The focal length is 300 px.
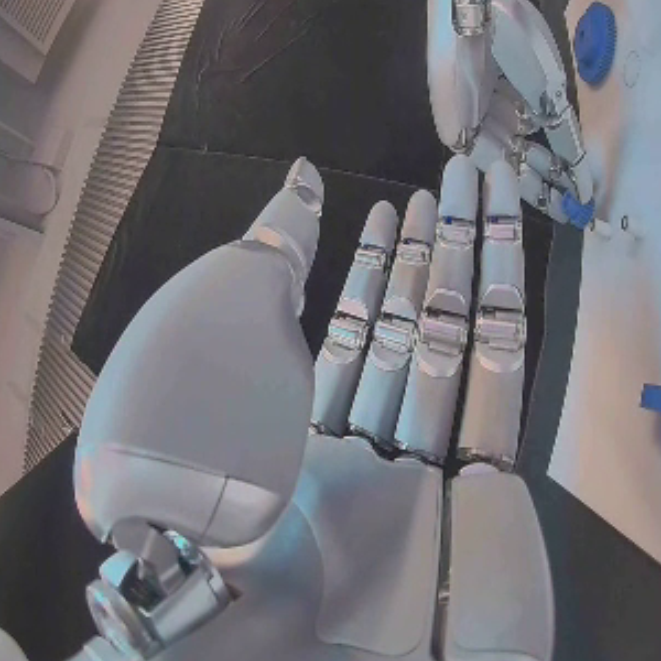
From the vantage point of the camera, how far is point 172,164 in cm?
86.1

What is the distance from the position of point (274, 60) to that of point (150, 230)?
2.060 feet

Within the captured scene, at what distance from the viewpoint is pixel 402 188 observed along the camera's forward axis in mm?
690

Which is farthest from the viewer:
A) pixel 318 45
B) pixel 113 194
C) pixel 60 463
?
pixel 113 194

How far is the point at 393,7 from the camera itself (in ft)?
2.300

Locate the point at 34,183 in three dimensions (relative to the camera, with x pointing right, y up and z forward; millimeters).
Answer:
(-1637, 582, 1024)

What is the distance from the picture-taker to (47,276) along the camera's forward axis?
3.395 ft

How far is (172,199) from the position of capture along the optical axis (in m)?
0.849

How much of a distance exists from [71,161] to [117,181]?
1.567 ft

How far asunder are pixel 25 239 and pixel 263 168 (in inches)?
57.37

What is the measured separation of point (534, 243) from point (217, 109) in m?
0.999

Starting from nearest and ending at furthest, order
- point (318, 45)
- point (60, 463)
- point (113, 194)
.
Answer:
point (60, 463) < point (318, 45) < point (113, 194)

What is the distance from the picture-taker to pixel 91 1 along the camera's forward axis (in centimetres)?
88.2

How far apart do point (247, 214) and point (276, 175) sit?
122 millimetres

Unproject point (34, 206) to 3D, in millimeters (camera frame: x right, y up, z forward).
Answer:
(-1614, 476, 1037)

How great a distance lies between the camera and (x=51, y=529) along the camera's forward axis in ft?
1.771

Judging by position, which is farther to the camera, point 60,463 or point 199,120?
point 199,120

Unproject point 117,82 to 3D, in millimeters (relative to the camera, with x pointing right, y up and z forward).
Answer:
(-1075, 988, 1028)

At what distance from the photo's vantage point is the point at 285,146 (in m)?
0.766

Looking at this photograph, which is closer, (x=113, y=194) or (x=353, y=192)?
(x=353, y=192)

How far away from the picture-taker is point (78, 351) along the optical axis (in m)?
0.908

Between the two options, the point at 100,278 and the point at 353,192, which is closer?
the point at 353,192

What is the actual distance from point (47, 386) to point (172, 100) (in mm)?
1218
